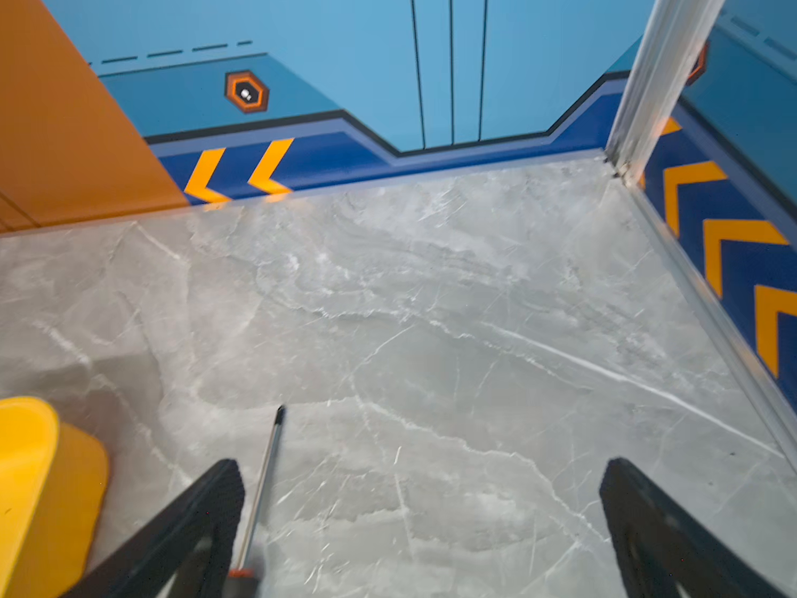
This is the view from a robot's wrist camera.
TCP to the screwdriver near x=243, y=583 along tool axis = 6 centimetres.
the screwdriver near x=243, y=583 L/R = Left.
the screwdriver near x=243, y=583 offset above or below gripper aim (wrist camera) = Down: 17 centimetres.
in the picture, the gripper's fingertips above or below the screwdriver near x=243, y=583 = Above.
